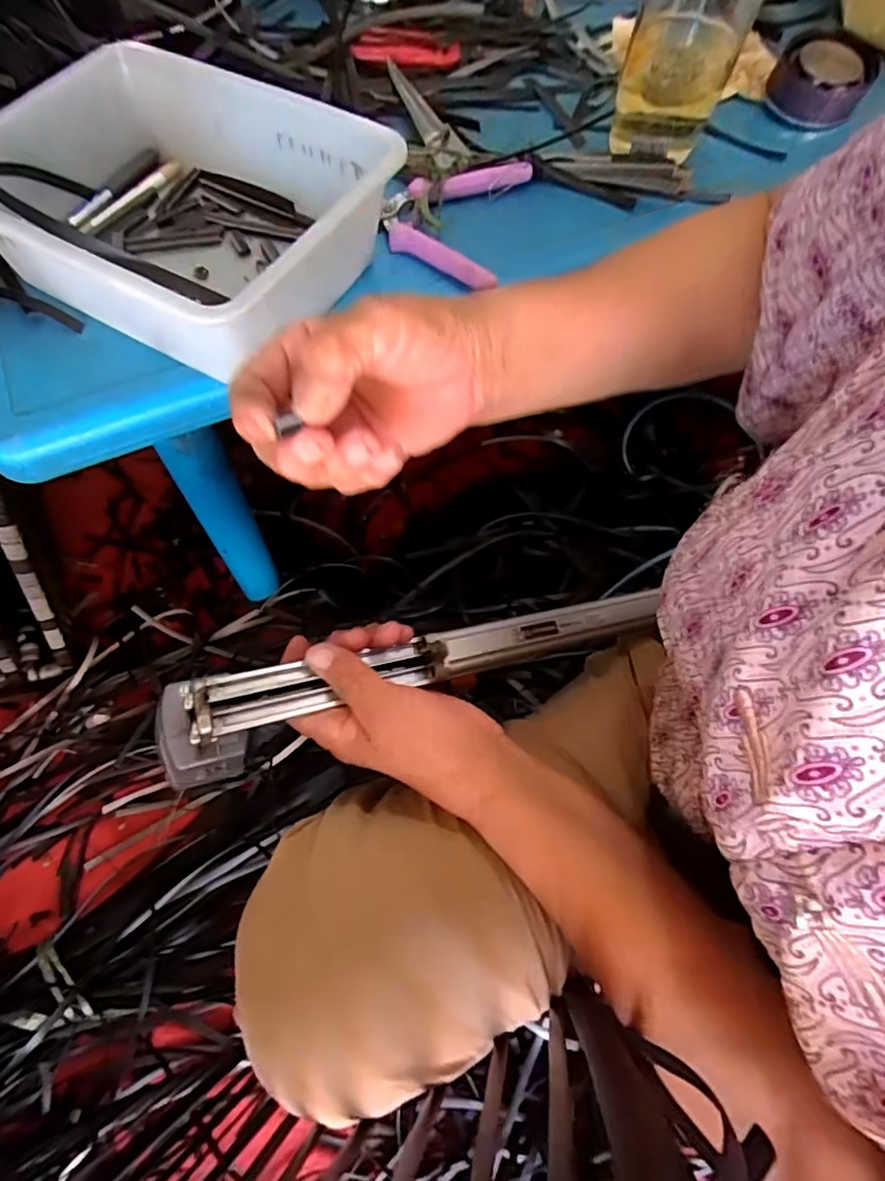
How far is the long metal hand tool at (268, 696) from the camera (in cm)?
35.1
